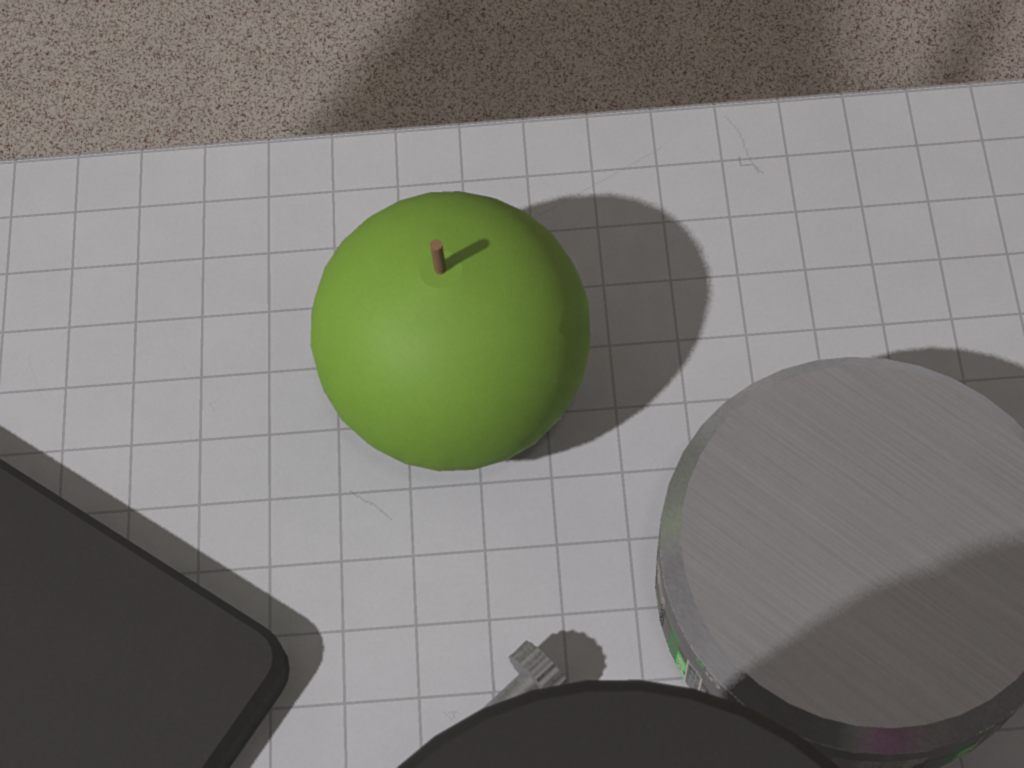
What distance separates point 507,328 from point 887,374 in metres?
0.081

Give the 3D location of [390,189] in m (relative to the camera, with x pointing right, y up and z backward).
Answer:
(-0.030, 0.049, -0.413)

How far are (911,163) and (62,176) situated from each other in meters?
0.213

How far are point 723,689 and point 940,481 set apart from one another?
62 millimetres

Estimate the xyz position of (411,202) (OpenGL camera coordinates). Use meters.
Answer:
(-0.022, 0.039, -0.353)

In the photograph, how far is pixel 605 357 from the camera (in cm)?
39.1

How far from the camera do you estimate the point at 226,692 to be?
349mm

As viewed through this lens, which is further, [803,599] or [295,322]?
[295,322]

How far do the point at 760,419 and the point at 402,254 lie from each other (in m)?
0.082

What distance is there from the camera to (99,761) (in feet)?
1.128

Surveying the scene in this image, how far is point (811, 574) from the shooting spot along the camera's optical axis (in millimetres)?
330

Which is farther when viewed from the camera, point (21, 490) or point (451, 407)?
point (21, 490)

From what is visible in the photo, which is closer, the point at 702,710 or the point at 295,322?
the point at 702,710

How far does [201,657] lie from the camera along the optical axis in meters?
0.352

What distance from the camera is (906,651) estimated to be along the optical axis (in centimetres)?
32.3

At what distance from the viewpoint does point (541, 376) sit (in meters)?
0.343

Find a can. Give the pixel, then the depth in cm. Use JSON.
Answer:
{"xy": [852, 560], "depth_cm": 33.1}

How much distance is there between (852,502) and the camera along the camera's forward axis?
336mm
